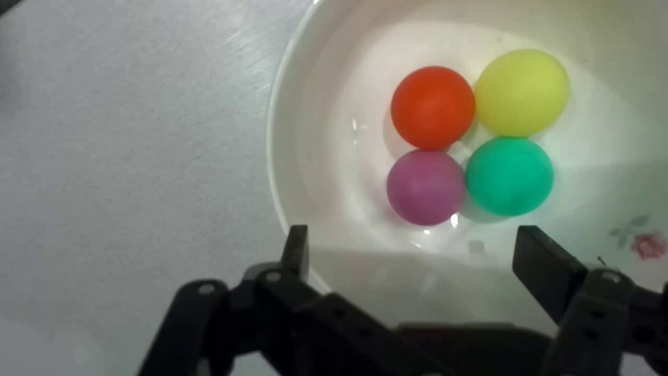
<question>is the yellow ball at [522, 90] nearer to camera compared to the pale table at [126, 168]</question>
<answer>Yes</answer>
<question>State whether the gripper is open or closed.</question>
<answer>The gripper is open.</answer>
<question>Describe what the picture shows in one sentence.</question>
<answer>A black gripper is above a white bowl holding red, yellow, purple and green balls on a pale grey surface.</answer>
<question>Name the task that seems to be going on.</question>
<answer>Picking or placing balls in a bowl</answer>
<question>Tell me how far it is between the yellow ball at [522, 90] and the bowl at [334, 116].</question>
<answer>8.6cm</answer>
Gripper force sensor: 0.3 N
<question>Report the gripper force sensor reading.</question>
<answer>0.3 N</answer>
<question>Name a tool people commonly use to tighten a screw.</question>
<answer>A screwdriver</answer>
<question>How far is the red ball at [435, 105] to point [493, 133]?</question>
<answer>3.8cm</answer>
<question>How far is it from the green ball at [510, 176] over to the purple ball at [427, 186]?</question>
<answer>3.8cm</answer>
